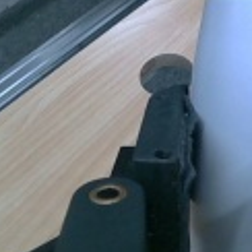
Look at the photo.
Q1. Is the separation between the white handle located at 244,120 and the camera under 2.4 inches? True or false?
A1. false

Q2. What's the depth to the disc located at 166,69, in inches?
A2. 16.5 inches

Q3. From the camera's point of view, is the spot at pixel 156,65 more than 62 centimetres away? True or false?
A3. false

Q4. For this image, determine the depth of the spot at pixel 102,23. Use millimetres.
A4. 1303 millimetres

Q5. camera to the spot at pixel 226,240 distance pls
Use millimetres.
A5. 99 millimetres

